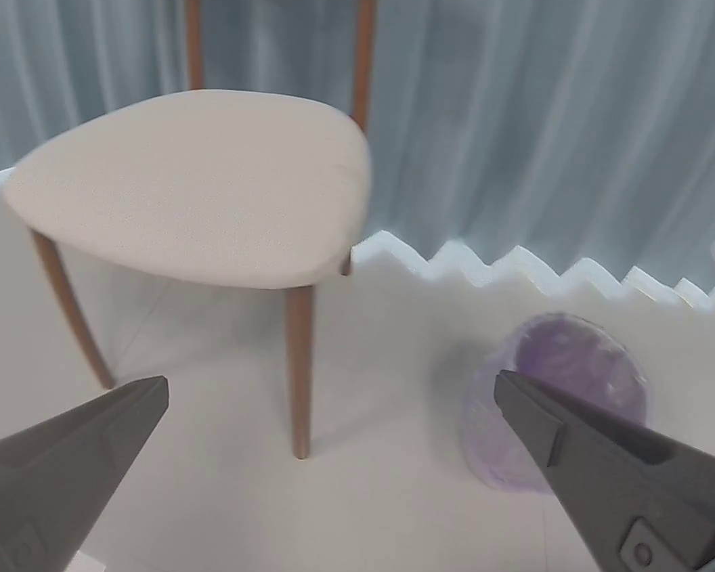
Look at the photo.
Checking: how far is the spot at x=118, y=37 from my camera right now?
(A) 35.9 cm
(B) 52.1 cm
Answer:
B
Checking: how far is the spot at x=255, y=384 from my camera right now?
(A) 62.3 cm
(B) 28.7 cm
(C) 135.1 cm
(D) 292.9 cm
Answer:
A
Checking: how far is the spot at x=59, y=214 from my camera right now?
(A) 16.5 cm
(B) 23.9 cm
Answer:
B
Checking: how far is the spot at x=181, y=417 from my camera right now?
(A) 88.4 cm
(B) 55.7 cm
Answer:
B
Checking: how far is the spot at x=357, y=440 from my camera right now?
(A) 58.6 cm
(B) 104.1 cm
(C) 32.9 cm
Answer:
A
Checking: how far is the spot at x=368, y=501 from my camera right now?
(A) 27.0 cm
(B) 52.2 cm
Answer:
B
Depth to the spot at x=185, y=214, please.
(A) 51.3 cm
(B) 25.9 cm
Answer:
B
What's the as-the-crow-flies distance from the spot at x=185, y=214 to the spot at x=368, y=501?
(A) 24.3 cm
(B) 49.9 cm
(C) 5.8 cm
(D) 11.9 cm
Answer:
B
